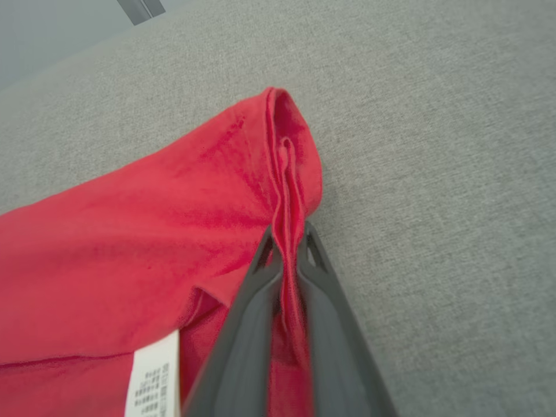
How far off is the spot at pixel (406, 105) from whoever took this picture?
about 14.8 cm

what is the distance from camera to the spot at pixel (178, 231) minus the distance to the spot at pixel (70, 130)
about -7.8 cm

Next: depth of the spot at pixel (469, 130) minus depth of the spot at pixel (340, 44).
about -4.8 cm

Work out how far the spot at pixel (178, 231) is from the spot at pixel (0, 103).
about 31.1 cm

